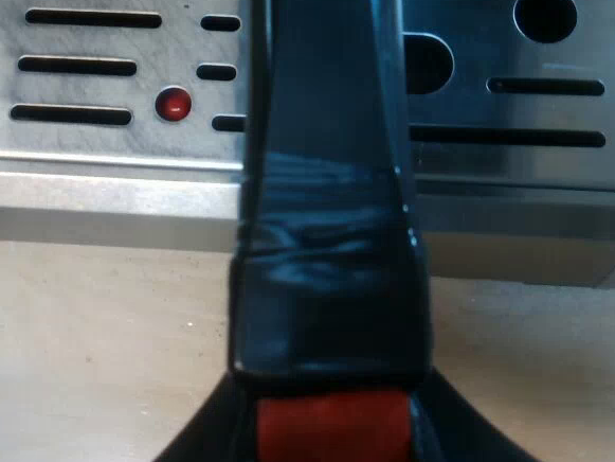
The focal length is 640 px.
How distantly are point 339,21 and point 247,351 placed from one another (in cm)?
5.1

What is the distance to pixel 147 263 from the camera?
9.68 inches

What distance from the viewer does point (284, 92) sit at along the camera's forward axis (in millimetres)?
96

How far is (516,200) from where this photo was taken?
18.7 cm

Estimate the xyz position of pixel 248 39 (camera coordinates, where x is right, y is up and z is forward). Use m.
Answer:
(-0.018, 0.059, 0.200)

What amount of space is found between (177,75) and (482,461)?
6.22 inches

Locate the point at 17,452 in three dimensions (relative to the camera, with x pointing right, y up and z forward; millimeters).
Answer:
(-105, -80, 235)

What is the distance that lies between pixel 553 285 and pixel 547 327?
0.62 inches

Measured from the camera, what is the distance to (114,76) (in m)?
0.200

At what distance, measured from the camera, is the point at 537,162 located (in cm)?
18.9

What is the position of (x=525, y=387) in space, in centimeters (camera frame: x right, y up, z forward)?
(7.9, -5.6, 23.3)

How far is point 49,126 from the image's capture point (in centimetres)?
19.7

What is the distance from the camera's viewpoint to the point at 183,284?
244 mm

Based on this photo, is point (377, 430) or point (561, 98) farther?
point (561, 98)

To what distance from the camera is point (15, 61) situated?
201 millimetres

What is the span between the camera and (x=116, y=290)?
244 mm

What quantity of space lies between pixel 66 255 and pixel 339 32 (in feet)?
0.595

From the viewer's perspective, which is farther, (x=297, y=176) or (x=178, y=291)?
(x=178, y=291)

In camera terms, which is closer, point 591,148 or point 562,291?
point 591,148

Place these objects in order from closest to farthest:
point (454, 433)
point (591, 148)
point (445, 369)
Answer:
point (454, 433), point (591, 148), point (445, 369)

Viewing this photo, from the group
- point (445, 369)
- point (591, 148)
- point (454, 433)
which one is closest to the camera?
point (454, 433)

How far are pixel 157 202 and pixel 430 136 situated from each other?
0.084 meters

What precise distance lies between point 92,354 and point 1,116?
0.300 feet
